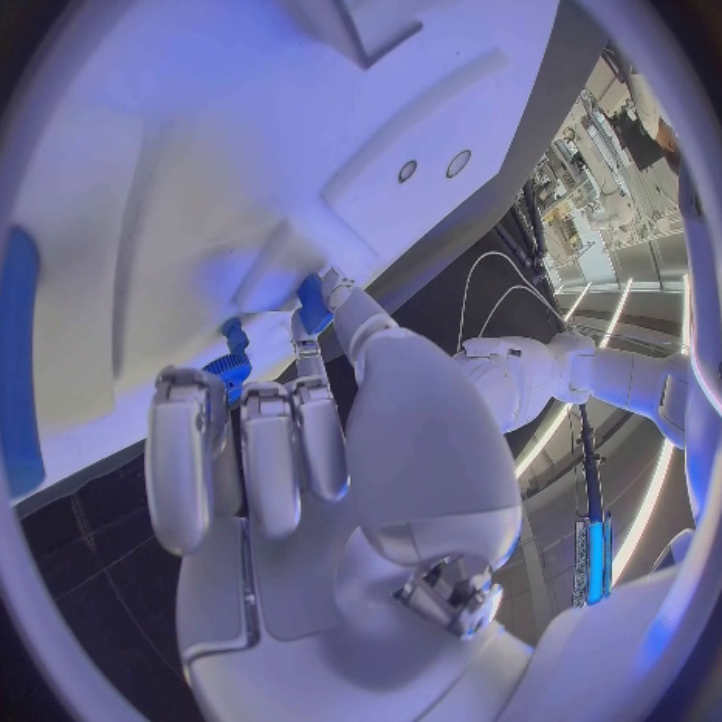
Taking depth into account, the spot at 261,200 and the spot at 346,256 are 8.1 centimetres apart.
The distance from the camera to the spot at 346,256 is 14.3 centimetres.
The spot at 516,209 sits 52.8 centimetres from the camera.
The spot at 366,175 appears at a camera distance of 8.2 centimetres.
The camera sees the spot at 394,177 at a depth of 9.3 centimetres.
